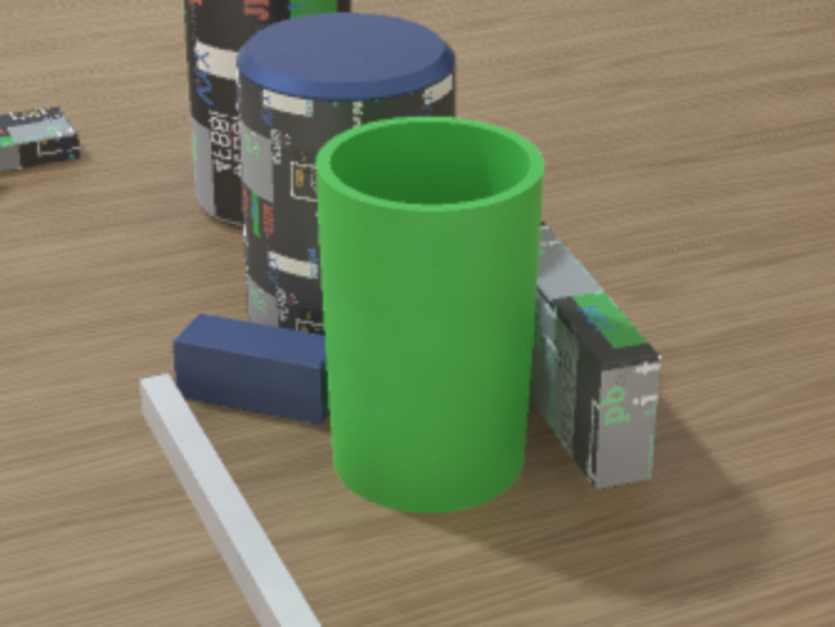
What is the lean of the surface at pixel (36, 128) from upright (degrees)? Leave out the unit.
88
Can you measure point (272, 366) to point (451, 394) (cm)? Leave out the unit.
8
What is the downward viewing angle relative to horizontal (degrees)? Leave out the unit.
29
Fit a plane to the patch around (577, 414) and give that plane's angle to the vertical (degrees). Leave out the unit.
0
